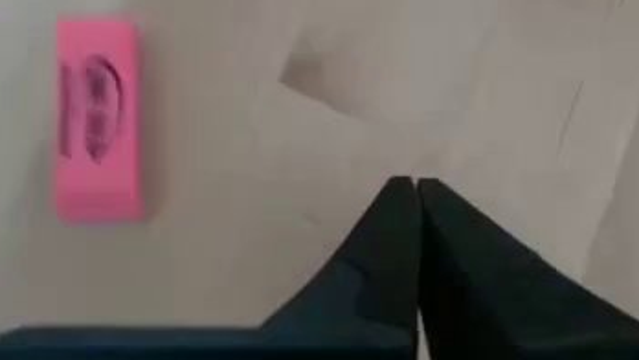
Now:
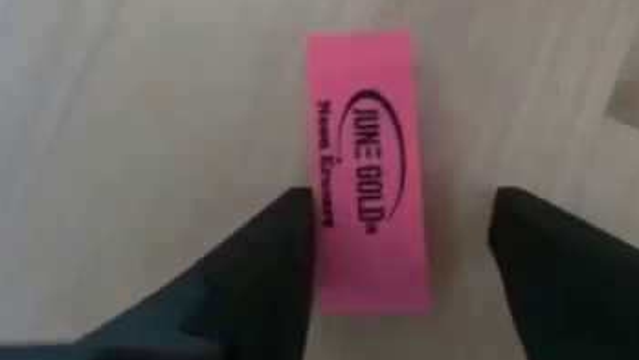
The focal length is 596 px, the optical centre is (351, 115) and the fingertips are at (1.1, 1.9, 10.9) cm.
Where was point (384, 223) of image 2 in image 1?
[106, 155]
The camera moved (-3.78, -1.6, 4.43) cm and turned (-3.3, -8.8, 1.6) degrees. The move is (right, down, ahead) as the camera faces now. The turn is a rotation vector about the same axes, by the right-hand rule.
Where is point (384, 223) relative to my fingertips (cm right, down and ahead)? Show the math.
Match in image 1: (106, 155)
Lens distortion: small
Without the rotation = (106, 155) rotated by (3.3, 8.8, -1.6) degrees = (209, 125)
Parallax in x = 209 − 384 = -175 px
Pixels from centre = 209 − 351 = -142 px
Depth = (focal length × move right − pixels from centre × move ahead) ÷ parallax = (596 × (-3.78) − (-142) × 4.43) ÷ (-175) = (-2252.88 − (-629.06)) ÷ (-175) = -1623.82 ÷ (-175) = 9.3 cm
Right of the camera = (x − centre x) × depth ÷ focal length = (384 − 351) × 9.3 ÷ 596 = 0.5 cm
Down from the camera = (y − centre y) × depth ÷ focal length = (223 − 115) × 9.3 ÷ 596 = 1.7 cm
From the fingertips = (right, down, depth) − fingertips = (0.5, 1.7, 9.3) − (1.1, 1.9, 10.9) = (-0.6, -0.2, -1.6) cm
Would the fingertips close on that exact spot? yes
